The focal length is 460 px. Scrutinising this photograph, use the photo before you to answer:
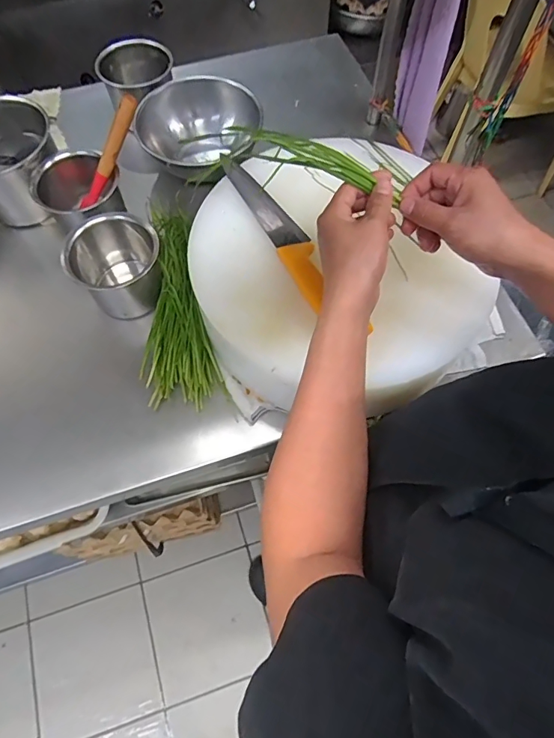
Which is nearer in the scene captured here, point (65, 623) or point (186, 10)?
point (65, 623)

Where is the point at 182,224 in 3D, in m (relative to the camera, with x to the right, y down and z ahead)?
(-0.141, -0.216, 0.678)

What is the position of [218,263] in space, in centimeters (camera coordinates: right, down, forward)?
(-6.8, -12.2, 53.0)

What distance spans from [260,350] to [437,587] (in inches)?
12.51

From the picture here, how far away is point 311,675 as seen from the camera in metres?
0.230

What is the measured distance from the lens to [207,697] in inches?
46.01

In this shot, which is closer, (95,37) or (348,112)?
(348,112)

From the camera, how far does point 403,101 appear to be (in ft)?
2.474

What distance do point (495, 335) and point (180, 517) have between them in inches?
26.48

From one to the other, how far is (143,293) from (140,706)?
1.120m

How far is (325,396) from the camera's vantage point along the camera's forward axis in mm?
359

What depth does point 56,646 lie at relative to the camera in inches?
46.82

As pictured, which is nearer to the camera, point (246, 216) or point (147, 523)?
point (246, 216)

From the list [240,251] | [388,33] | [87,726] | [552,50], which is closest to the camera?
[240,251]

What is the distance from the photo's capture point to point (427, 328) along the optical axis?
0.511 meters

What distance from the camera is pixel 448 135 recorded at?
6.435 ft

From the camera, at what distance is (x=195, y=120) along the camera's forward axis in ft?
2.376

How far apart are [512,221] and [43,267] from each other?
0.710 metres

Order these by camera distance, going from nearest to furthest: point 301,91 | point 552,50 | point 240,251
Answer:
point 240,251
point 301,91
point 552,50

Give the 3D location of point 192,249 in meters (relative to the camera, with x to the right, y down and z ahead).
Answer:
(-0.100, -0.142, 0.541)

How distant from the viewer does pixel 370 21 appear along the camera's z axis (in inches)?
62.80

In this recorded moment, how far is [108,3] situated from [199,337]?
1.339 m

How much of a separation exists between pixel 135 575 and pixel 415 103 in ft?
4.191
